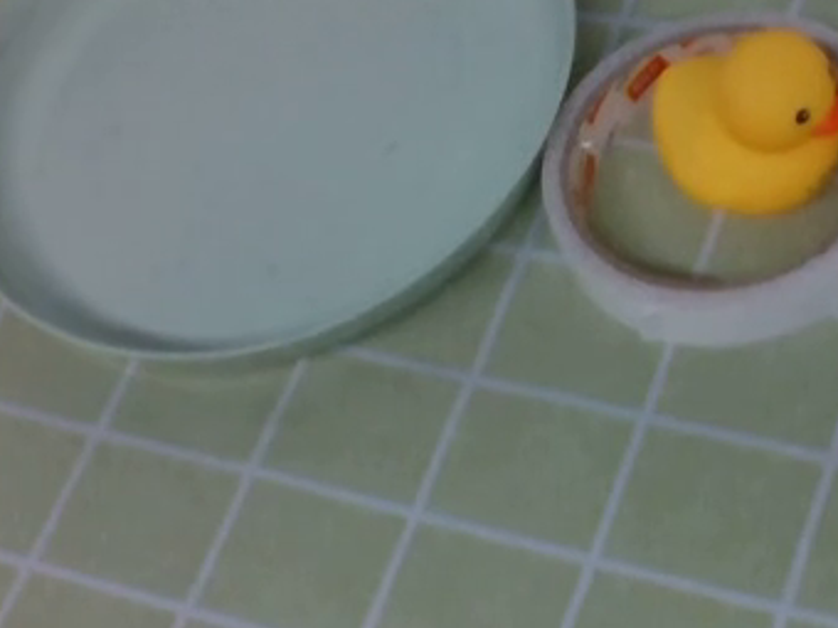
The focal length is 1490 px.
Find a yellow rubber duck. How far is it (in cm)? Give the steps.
Position in the image: (750, 116)
Edge pixels: (725, 54), (786, 210)
Apparent size = √((786 - 725)² + (210 - 54)²) = 168 px
Physical size ≈ 3.8 cm
Depth = focal length · physical size / apparent size = 1490 · 3.8 / 168 = 33.7 cm
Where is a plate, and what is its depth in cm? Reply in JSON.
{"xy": [257, 99], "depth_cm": 40.9}
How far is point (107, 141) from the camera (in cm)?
41.2
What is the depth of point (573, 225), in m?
0.362
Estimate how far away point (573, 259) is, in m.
0.359
